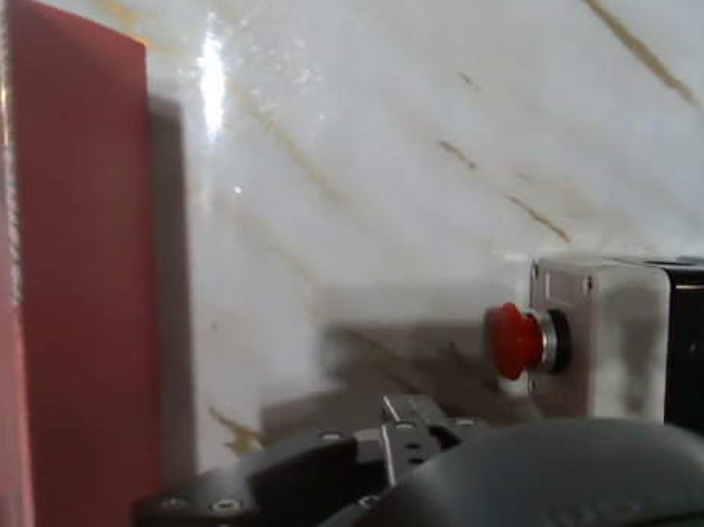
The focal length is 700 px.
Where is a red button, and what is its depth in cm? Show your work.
Pixel: (516, 331)
Opposite edges: (516, 306), (516, 379)
Span in the image = 379 − 306 = 73 px
Physical span ≈ 3.2 cm
Depth = focal length × physical span ÷ span in the image = 700 × 3.2 ÷ 73 = 30.7 cm
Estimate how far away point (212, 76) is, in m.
0.34
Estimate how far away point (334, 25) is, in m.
0.34
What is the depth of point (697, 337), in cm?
28.6
